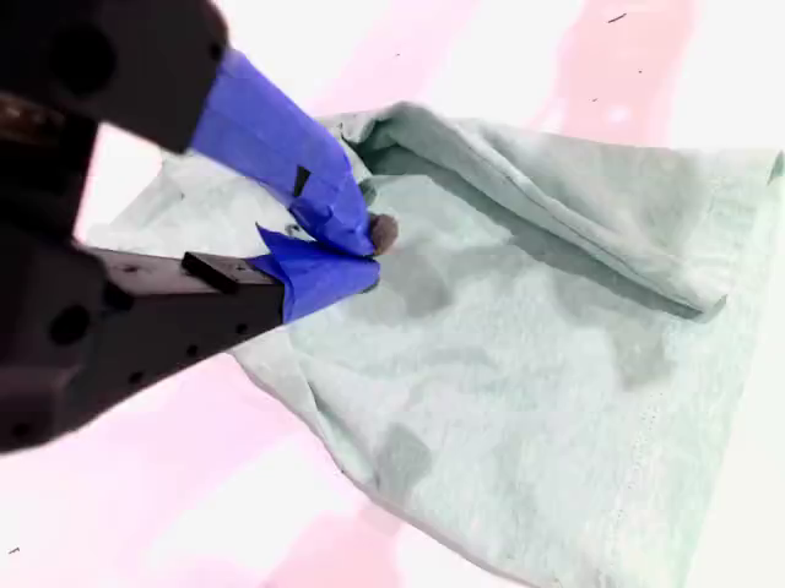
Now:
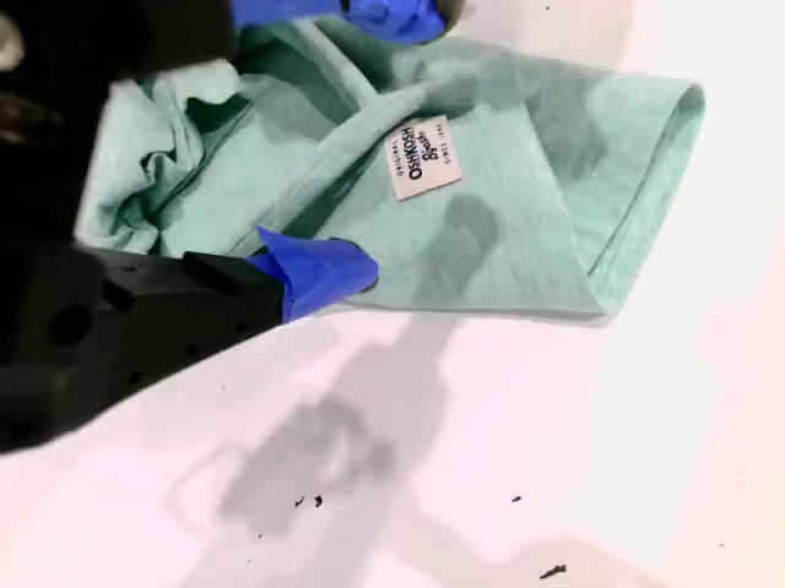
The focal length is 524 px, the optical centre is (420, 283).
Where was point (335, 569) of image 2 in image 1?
out of view
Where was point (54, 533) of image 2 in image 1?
out of view
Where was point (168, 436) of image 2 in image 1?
[261, 526]
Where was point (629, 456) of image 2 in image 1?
out of view
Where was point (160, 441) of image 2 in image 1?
[249, 532]
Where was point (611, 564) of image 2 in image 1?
out of view
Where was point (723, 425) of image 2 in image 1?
out of view
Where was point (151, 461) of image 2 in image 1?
[235, 556]
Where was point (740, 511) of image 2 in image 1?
out of view
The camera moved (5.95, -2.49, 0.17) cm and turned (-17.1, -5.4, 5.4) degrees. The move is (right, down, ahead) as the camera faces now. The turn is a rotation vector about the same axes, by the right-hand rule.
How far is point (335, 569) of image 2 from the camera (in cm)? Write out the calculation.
In image 1: out of view, so can't triangulate
Estimated depth ≈ 14.9 cm
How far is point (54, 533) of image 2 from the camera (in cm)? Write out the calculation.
In image 1: out of view, so can't triangulate
Estimated depth ≈ 19.6 cm
